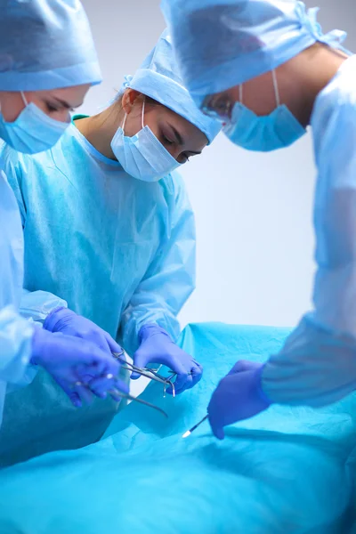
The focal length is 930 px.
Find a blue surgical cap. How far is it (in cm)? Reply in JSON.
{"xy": [169, 86], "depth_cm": 191.9}
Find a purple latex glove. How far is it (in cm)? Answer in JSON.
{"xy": [76, 365], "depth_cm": 164.1}
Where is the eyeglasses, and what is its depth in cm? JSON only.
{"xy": [217, 109], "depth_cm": 161.7}
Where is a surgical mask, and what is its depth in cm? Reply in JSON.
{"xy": [142, 153], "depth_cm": 193.9}
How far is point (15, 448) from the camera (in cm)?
201.2
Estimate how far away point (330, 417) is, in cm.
181.5
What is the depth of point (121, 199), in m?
2.067
